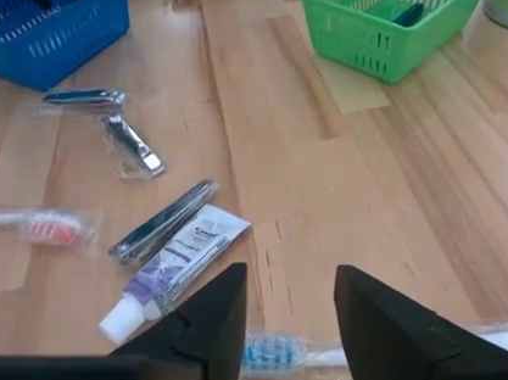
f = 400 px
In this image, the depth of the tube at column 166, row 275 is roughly 8.6 inches.
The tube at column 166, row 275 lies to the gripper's left.
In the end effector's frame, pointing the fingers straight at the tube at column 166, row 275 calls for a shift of 2.5 inches to the left and 2.2 inches down.
